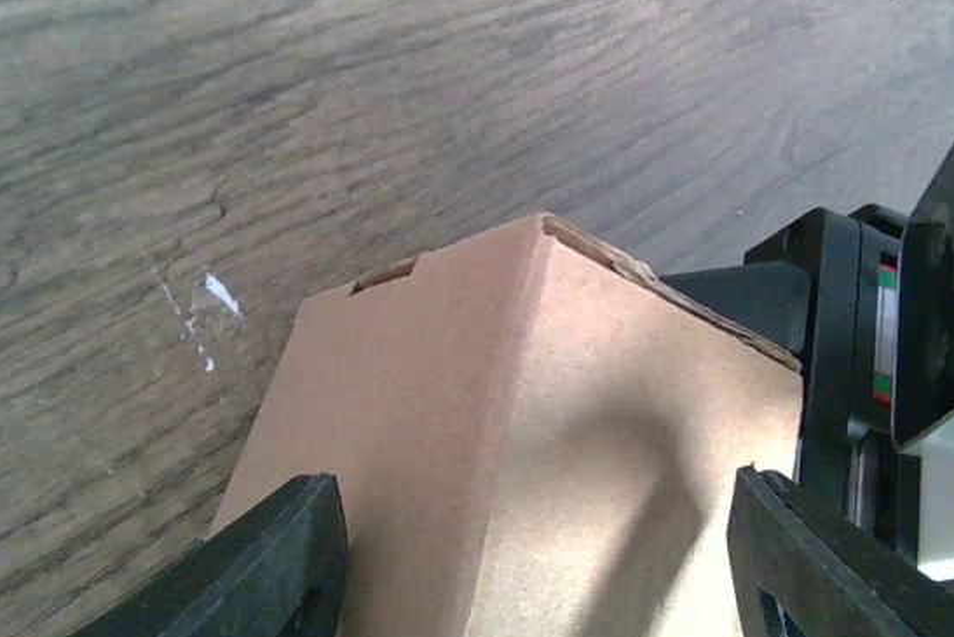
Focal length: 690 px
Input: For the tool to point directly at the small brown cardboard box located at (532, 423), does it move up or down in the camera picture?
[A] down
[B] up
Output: B
